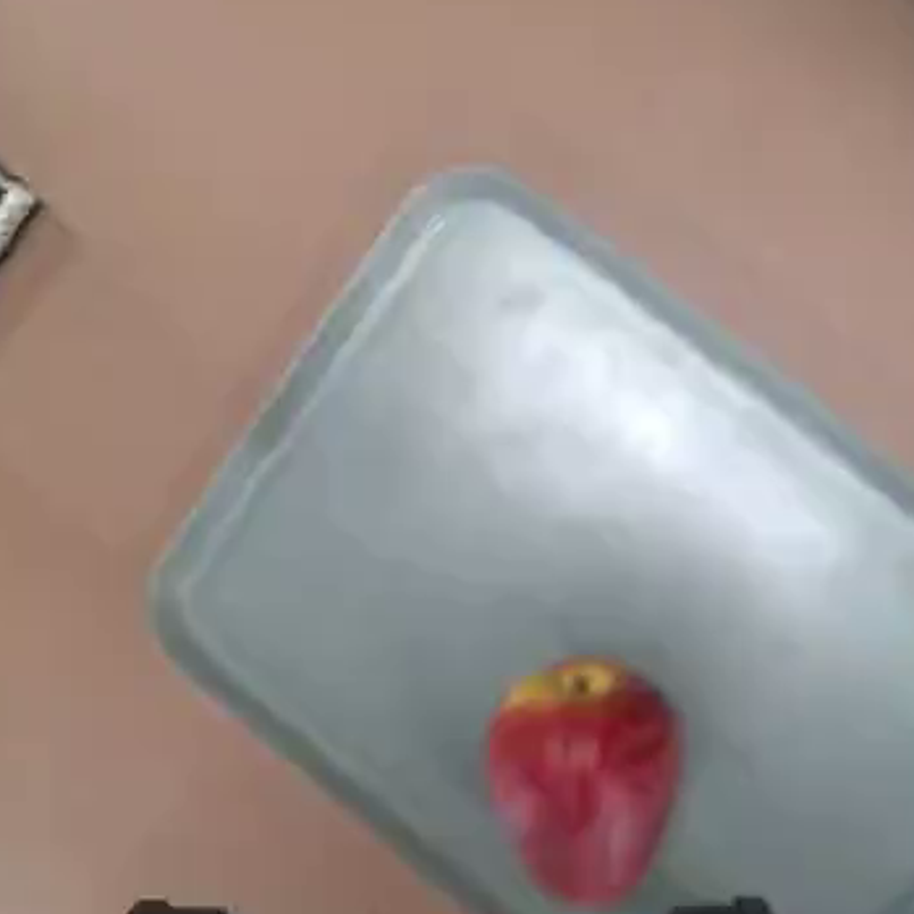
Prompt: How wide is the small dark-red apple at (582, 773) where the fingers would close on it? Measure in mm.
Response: Approx. 71 millimeters.

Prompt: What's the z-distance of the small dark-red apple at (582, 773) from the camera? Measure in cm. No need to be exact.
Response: Approx. 36 centimeters.

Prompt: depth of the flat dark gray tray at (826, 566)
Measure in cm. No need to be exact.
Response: Approx. 40 centimeters.

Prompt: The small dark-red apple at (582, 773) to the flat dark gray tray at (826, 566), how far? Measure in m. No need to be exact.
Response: Approx. 0.13 meters.

